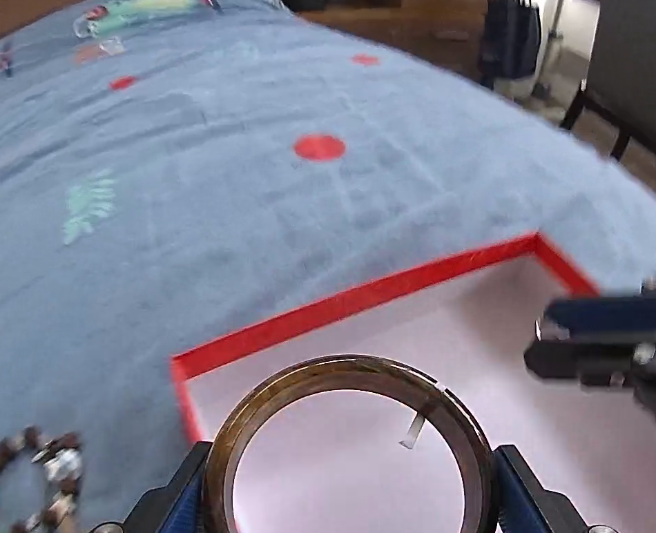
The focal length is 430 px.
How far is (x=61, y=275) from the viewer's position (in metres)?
0.25

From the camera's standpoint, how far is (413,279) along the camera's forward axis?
203mm

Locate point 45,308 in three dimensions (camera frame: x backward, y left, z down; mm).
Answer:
(-228, 181, 19)

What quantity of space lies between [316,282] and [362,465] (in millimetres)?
108

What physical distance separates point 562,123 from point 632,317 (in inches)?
42.19

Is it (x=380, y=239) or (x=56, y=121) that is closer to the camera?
(x=380, y=239)

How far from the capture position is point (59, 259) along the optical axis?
0.26 metres

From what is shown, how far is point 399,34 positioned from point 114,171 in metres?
1.40

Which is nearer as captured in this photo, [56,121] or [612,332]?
[612,332]

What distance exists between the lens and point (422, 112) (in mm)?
426

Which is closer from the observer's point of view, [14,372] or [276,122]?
[14,372]

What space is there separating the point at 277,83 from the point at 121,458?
449 mm

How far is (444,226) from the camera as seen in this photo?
27.6cm

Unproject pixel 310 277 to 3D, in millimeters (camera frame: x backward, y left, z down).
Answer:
(-244, 10, 6)

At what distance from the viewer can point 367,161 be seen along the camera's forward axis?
0.34 metres

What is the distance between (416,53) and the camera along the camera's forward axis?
1493 millimetres

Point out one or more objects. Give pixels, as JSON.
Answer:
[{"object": "dark beaded bracelet", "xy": [29, 485]}]

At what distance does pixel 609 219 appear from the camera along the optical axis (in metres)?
0.29
